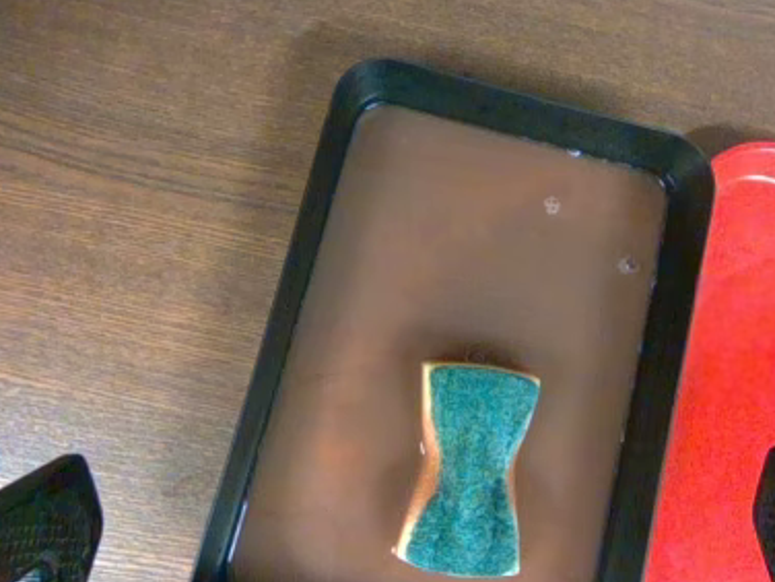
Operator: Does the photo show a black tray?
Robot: Yes
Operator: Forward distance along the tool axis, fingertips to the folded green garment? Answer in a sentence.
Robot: I can't find the folded green garment in this picture.
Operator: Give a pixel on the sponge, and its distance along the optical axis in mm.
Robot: (473, 467), 298 mm
